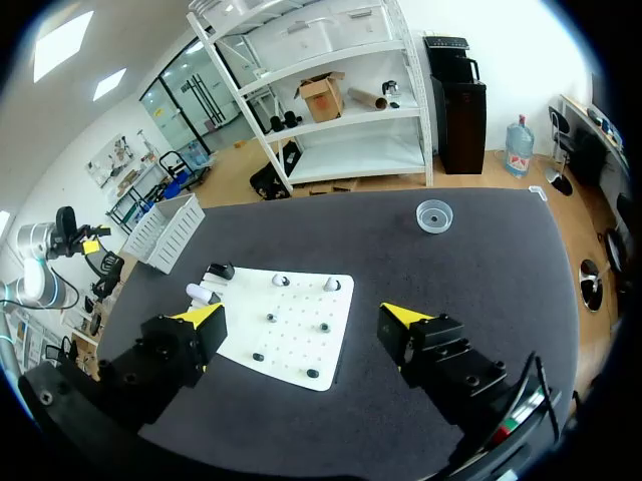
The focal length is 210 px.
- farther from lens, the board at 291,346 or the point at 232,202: The point at 232,202
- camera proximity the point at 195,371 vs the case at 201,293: The point at 195,371
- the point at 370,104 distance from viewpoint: 42.9 inches
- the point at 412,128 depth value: 58.8 inches
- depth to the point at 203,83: 104.7 inches
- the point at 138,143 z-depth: 119.4 inches
